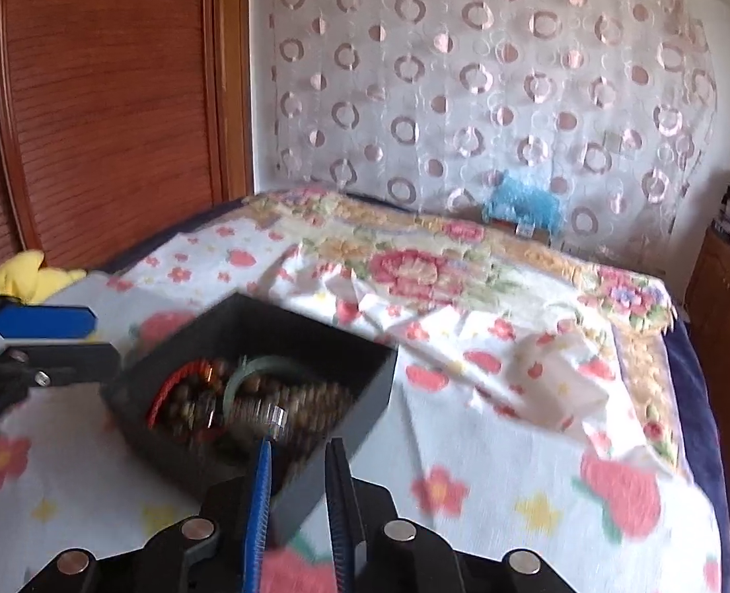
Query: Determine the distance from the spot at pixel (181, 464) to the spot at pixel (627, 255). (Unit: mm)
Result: roughly 2093 mm
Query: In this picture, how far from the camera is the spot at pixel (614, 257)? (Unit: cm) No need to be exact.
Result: roughly 173 cm
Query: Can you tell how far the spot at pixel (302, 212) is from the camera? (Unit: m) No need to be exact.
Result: roughly 1.29 m
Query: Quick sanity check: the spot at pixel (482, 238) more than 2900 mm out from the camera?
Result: nope
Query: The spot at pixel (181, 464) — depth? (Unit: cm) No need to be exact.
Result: roughly 17 cm
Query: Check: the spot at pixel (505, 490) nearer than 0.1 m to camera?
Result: nope
